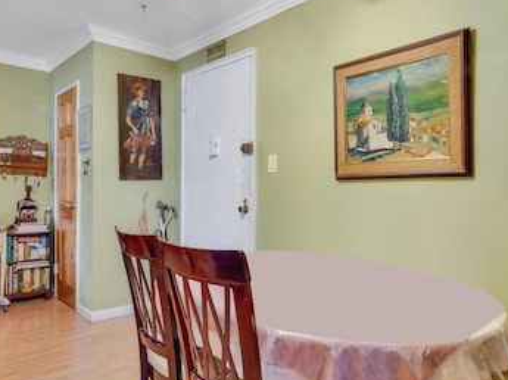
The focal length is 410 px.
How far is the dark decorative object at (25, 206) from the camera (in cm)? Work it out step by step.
Edges: (28, 184), (26, 222)
Real span ~ 39.8 cm
Span in pixels = sqrt((28 - 26)**2 + (222 - 184)**2) = 38 px
Depth = focal length * real span / span in pixels = 410 * 39.8 / 38 = 429.4 cm
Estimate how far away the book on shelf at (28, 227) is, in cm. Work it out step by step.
Edges: (12, 228), (48, 228)
Real span ~ 35.8 cm
Span in pixels = 48 - 12 = 36 px
Depth = focal length * real span / span in pixels = 410 * 35.8 / 36 = 407.7 cm
